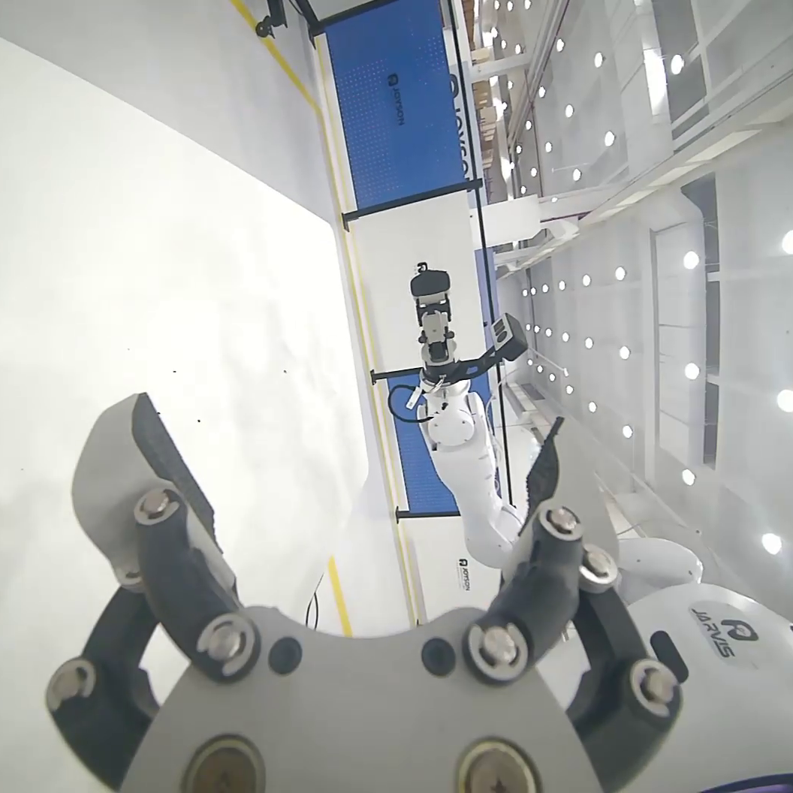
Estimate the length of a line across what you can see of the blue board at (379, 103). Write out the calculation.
Real size ≈ 89.6 cm
Edge pixels: (340, 111), (452, 91)
Size in the image = sqrt((452 - 340)^2 + (111 - 91)^2) = 114 px
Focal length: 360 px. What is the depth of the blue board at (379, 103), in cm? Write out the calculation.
Distance from the camera = focal length * real size / size in the image = 360 * 89.6 / 114 = 282.9 cm
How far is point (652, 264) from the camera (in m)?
5.040
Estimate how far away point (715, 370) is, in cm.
426.4
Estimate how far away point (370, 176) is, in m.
2.915
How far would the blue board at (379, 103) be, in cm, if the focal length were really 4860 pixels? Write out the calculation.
Distance from the camera = focal length * real size / size in the image = 4860 * 89.6 / 114 = 3819.8 cm
